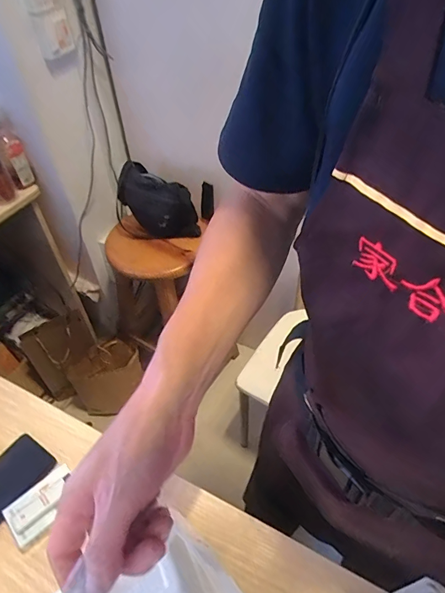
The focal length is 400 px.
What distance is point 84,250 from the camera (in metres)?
1.209

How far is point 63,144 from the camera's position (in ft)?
3.384

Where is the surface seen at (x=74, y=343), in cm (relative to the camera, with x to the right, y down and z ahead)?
(-48.5, 15.5, 131.1)

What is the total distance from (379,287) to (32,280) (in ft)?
4.347

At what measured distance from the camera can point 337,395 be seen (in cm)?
35.0

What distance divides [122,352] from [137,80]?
84.7cm

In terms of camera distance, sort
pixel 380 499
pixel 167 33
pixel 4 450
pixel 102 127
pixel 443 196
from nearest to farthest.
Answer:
pixel 443 196 < pixel 380 499 < pixel 4 450 < pixel 102 127 < pixel 167 33

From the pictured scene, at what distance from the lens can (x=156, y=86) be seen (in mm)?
1173

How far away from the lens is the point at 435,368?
0.254 meters

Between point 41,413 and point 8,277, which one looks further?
point 8,277

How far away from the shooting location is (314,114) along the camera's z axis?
27.8cm

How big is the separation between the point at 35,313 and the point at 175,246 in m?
0.679

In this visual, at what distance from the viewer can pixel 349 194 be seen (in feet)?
0.827

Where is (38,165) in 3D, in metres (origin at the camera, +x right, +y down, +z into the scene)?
(-0.495, -0.354, 1.077)

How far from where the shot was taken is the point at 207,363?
1.085 ft

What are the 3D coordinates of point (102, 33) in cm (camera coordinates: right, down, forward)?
(-28.4, -62.3, 94.8)

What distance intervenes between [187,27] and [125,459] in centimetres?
128.0

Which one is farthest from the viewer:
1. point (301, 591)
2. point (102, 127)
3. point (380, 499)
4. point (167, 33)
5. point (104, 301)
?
point (104, 301)

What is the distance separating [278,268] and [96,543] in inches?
10.98

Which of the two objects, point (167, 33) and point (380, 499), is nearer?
point (380, 499)

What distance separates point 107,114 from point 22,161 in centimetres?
24.6

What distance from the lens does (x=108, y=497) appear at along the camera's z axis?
0.253 m

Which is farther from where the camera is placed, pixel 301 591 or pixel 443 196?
pixel 301 591
